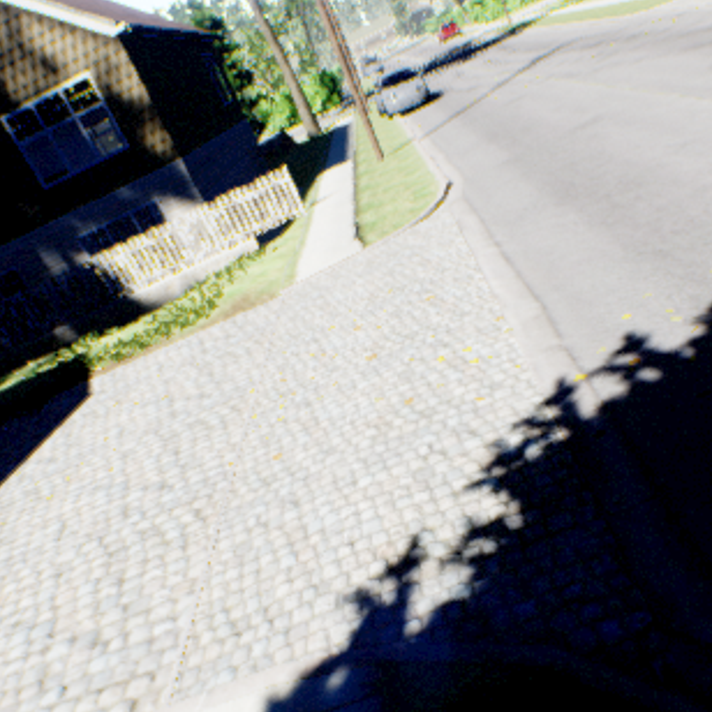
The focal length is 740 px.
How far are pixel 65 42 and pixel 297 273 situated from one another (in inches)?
469

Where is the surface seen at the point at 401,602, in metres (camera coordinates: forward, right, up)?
(4.57, 0.29, -1.60)

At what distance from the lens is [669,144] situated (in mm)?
11782

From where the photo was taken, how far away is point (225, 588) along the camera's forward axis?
5707mm

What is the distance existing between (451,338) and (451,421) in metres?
1.93

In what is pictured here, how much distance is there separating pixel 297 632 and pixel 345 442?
2.56m

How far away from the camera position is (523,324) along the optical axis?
310 inches

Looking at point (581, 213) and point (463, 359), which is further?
point (581, 213)

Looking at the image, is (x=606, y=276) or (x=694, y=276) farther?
(x=606, y=276)

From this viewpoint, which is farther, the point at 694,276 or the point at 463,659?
the point at 694,276

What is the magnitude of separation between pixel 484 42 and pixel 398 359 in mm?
52174

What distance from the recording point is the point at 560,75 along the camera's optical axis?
23.9 m

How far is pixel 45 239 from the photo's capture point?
2364cm

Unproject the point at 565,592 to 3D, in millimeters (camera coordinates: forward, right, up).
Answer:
(4078, 1219, -1382)

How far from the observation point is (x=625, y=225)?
30.7 feet

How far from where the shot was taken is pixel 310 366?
31.5ft

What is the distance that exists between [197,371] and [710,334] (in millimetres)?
7881

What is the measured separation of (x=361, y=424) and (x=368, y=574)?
7.99ft

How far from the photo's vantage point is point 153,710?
459cm

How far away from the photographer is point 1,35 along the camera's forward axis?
860 inches

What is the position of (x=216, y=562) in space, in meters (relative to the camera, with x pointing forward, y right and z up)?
(6.15, -1.19, -1.79)

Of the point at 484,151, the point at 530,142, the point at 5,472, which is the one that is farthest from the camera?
the point at 484,151

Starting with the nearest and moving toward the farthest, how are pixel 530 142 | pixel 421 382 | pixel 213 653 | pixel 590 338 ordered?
pixel 213 653 < pixel 590 338 < pixel 421 382 < pixel 530 142
